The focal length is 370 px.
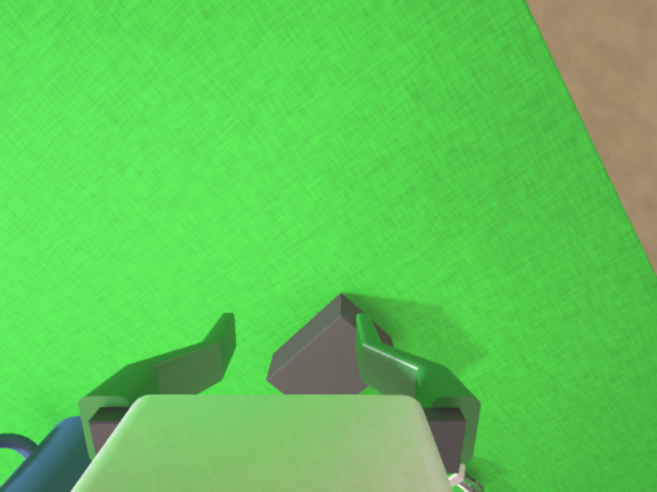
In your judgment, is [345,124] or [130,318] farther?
[130,318]

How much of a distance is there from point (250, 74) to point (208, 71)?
0.077 feet

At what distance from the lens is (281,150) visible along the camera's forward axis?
219mm

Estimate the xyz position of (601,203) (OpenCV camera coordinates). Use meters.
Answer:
(0.165, -0.026, 0.224)

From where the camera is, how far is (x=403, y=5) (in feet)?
0.629

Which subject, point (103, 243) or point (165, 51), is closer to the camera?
point (165, 51)

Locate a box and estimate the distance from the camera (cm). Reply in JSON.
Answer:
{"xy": [322, 354], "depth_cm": 23.1}

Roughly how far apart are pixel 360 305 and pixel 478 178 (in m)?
0.111

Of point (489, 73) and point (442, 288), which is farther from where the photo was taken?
point (442, 288)

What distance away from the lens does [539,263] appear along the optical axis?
0.782 ft

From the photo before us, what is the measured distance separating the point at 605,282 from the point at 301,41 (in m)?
0.241

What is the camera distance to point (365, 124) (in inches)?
8.36

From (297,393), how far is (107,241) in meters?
0.159

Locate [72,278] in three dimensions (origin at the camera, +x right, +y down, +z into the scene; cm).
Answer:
(-17.5, 2.2, 25.2)

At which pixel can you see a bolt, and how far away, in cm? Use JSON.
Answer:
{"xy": [465, 481], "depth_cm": 28.7}

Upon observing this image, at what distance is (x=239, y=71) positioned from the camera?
205mm

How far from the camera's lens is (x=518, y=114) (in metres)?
0.208

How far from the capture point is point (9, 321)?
0.871ft

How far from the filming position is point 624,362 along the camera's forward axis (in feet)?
0.860
